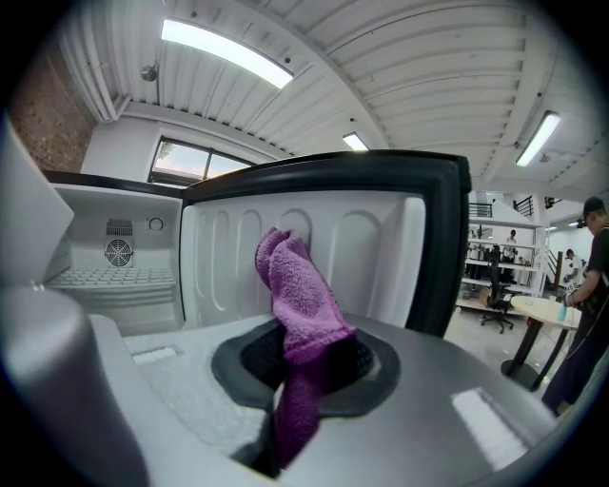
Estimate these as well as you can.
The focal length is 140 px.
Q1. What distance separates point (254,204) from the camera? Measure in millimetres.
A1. 148

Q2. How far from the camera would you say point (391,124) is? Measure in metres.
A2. 1.449

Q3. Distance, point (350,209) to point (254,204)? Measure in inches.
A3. 4.0

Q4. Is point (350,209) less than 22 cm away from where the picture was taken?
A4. yes

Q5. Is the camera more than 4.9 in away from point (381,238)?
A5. no

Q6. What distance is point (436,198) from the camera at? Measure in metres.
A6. 0.067

